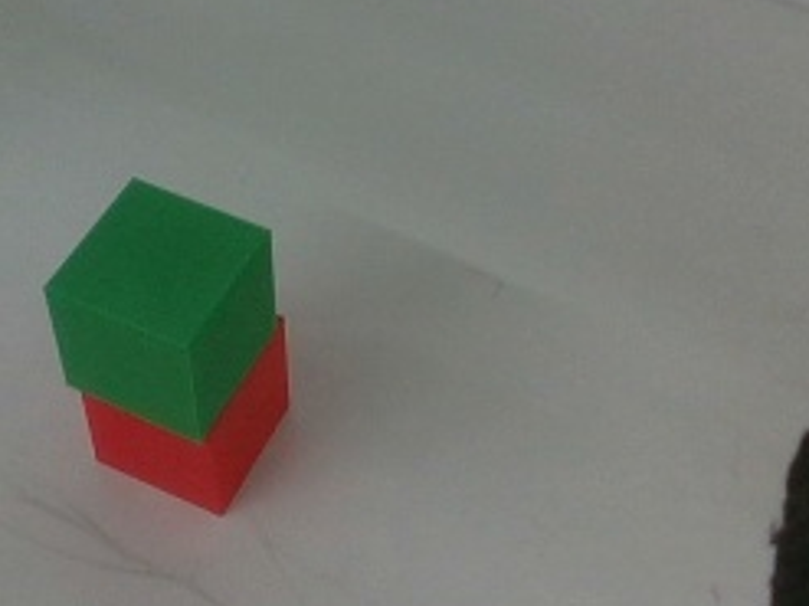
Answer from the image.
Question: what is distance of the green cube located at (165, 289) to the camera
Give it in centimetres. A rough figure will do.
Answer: 44

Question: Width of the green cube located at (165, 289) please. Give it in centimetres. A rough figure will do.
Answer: 7

